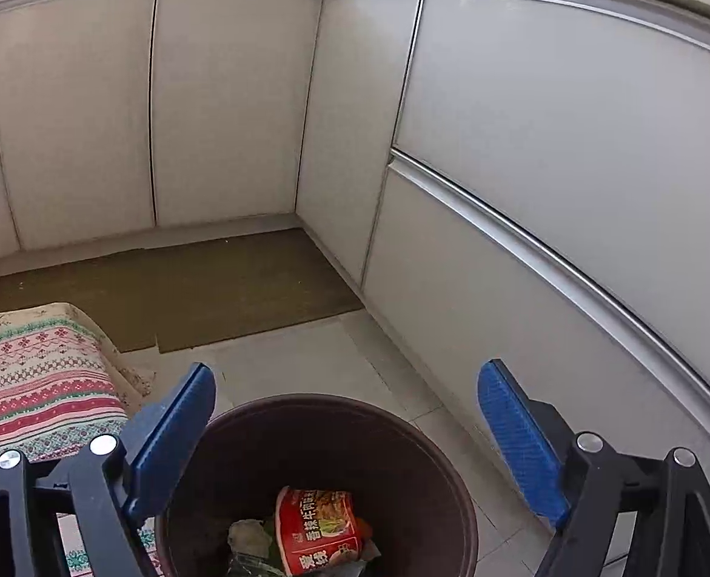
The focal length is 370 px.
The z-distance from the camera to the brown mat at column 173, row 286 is eighty-five centimetres.
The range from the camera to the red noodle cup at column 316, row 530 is thirty-four centimetres.
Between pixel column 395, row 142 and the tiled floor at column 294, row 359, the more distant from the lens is the tiled floor at column 294, row 359.
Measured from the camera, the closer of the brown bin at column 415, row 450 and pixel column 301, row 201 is the brown bin at column 415, row 450.
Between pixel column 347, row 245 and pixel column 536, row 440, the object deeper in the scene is pixel column 347, row 245.
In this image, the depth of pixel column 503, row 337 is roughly fifty centimetres.
